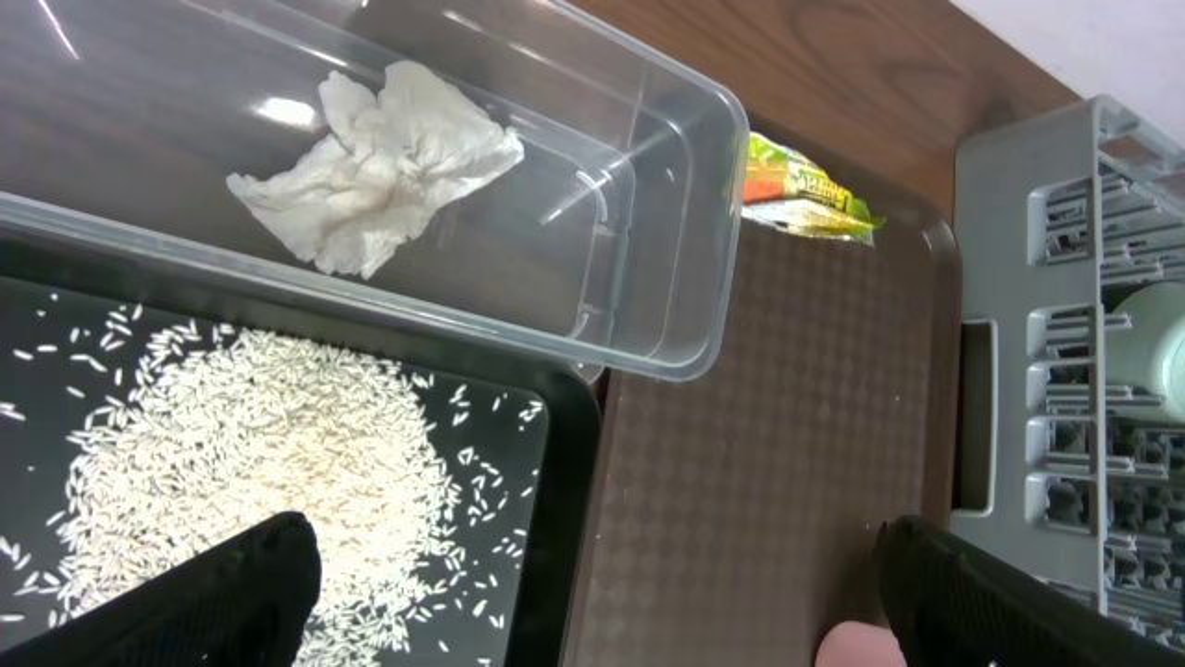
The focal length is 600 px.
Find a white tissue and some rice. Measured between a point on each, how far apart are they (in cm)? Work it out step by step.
White tissue: at (413, 149), depth ≈ 27.1 cm
Rice: at (265, 427), depth ≈ 25.9 cm
Gap across the image ≈ 13.8 cm
Depth gap = 27.1 - 25.9 = 1.2 cm
Straight-line distance = √(gap across the image² + depth gap²) = √(13.8² + 1.2²) = 13.9 cm
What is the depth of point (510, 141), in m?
0.305
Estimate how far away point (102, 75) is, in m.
0.245
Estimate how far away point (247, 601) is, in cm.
7.7
